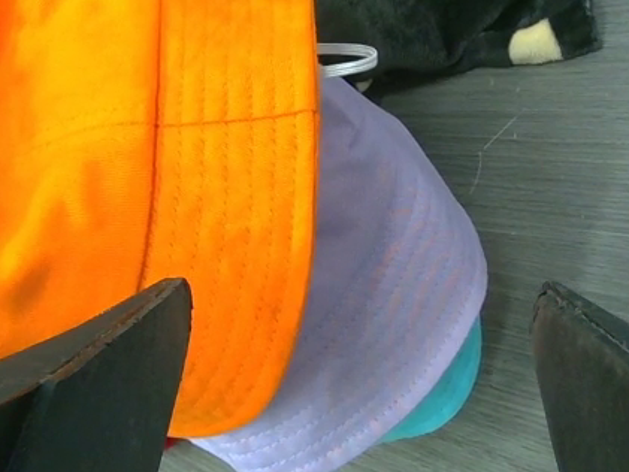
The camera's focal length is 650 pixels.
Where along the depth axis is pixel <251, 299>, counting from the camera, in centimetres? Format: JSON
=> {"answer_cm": 19.7}
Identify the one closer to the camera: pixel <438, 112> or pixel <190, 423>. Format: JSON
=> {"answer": "pixel <190, 423>"}
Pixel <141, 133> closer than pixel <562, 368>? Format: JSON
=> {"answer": false}
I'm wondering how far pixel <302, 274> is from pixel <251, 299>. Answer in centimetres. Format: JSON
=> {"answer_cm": 1.7}
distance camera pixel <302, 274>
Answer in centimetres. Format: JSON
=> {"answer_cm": 19.4}
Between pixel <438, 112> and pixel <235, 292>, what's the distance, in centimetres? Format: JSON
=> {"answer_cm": 27.5}
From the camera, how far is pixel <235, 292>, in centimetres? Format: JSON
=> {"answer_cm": 19.6}
